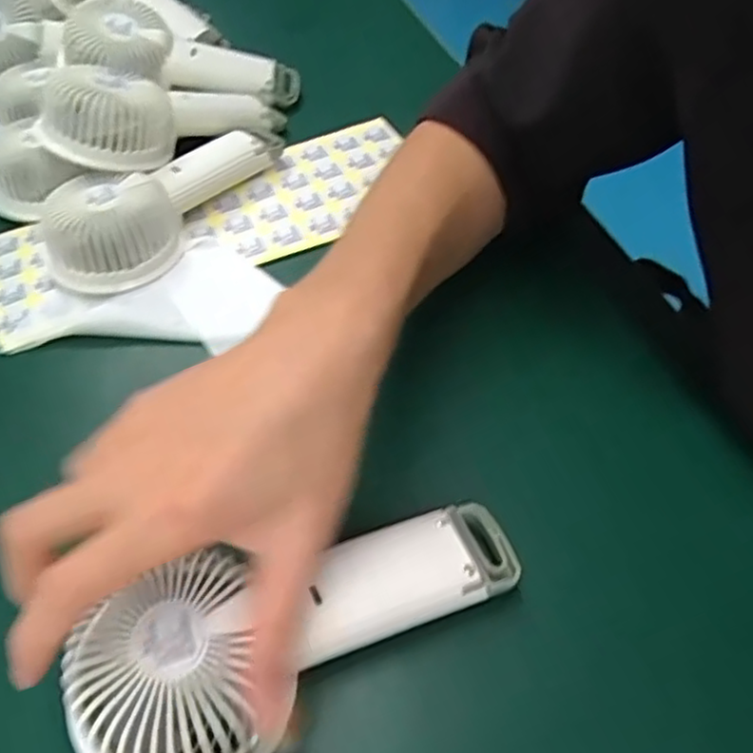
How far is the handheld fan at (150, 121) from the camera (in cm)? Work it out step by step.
Edges: (43, 89), (278, 138)
Physical size: about 17.2 cm
Size in pixels = sqrt((278 - 43)^2 + (138 - 89)^2) = 240 px
Focal length: about 680 px
Distance = focal length * physical size / size in pixels = 680 * 17.2 / 240 = 48.7 cm
